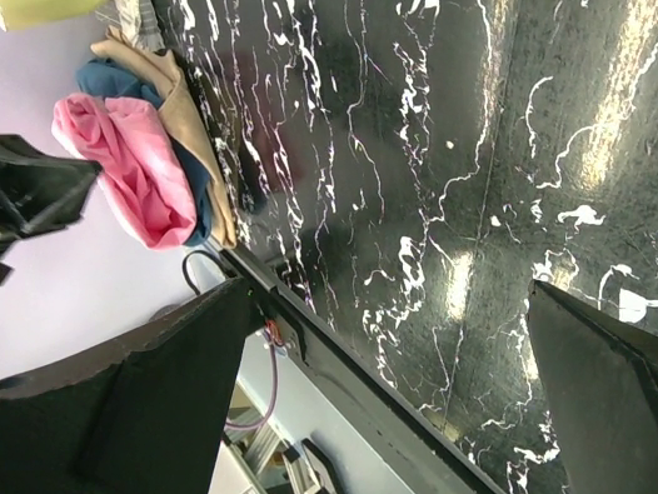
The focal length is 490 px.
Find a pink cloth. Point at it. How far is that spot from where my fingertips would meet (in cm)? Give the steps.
Where the fingertips would meet: at (384, 289), depth ≈ 14.9 cm
Pink cloth: at (116, 133), depth ≈ 50.9 cm
Forward = object depth - fingertip depth = 50.9 - 14.9 = 36.0 cm
Right of the fingertips ≈ -28.5 cm
Down from the fingertips ≈ -11.6 cm
Distance = √(forward² + right² + down²) = √(36.0² + (-28.5)² + (-11.6)²) = 47.4 cm
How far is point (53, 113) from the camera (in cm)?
66.0
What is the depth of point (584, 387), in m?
0.105
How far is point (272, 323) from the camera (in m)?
0.649
